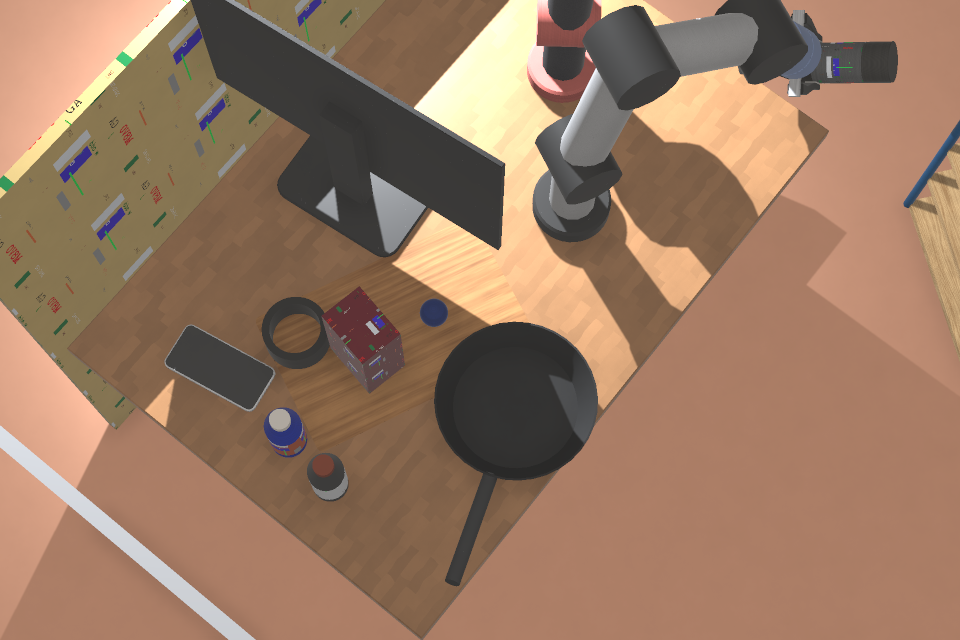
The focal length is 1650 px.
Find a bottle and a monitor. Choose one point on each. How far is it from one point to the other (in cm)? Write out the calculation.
Bottle: pixel (285, 432), depth ≈ 232.8 cm
Monitor: pixel (359, 136), depth ≈ 231.4 cm
Offset in the image plane ≈ 43.0 cm
Depth offset = 232.8 − 231.4 = 1.4 cm
Distance = √(offset in the image plane² + depth offset²) = √(43.0² + 1.4²) = 43.0 cm
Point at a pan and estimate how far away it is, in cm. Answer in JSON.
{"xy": [512, 411], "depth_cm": 244.5}
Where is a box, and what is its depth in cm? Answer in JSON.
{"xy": [364, 339], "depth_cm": 231.0}
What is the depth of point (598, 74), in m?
2.14
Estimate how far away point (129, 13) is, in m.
3.47
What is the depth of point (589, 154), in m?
2.28
